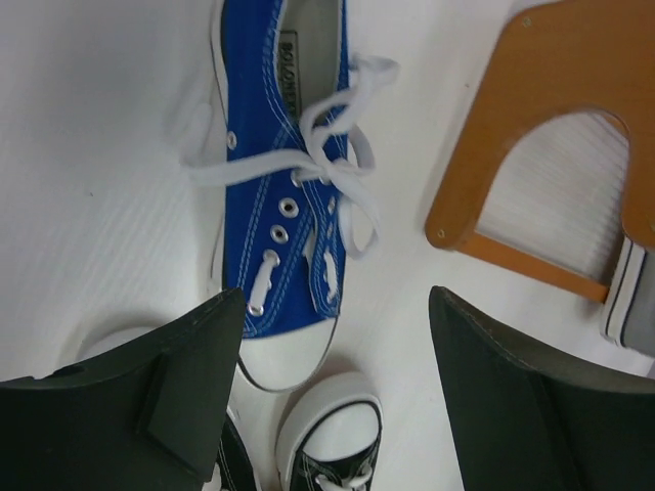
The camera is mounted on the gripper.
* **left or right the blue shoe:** left
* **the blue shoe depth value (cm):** 19
